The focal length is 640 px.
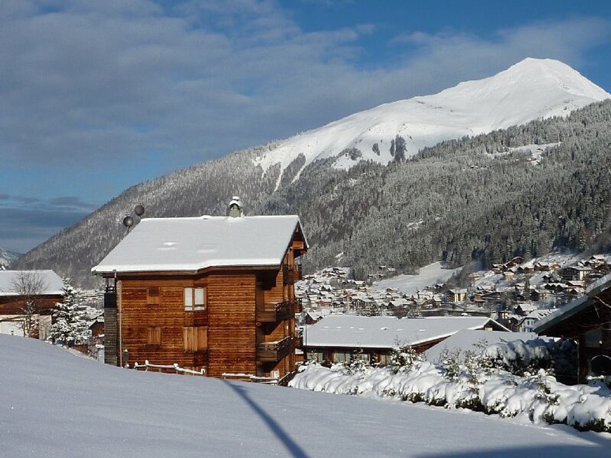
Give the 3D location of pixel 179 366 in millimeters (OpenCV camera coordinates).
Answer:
(-5704, 6236, 29031)

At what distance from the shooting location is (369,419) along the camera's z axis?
13.1m

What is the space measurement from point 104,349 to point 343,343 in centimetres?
2772

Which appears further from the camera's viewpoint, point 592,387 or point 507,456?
point 592,387

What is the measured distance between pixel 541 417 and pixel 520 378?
8.44 feet

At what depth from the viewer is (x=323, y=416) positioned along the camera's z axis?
12953mm

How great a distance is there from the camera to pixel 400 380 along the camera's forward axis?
63.8 ft

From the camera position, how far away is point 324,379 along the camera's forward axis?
23.9 m

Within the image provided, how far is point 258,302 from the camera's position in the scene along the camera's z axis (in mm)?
31047

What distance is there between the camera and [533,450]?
1130 cm

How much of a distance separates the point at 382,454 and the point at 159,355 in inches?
837

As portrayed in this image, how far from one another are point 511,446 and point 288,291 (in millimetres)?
25353

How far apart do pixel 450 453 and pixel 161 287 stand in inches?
835

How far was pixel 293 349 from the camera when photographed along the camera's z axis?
36.5 m

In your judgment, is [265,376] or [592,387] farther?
[265,376]

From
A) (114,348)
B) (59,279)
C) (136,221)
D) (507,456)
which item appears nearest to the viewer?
(507,456)

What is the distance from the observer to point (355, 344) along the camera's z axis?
2103 inches

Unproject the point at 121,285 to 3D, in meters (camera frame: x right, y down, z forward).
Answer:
(-8.49, 2.59, 29.45)

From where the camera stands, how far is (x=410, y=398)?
1845 cm

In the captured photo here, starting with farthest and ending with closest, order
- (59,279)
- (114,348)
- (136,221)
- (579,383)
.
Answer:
(59,279), (136,221), (114,348), (579,383)

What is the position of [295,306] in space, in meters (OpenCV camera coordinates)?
(-0.57, 4.43, 36.66)

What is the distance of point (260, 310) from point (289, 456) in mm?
21920

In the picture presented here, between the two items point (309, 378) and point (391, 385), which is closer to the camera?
point (391, 385)
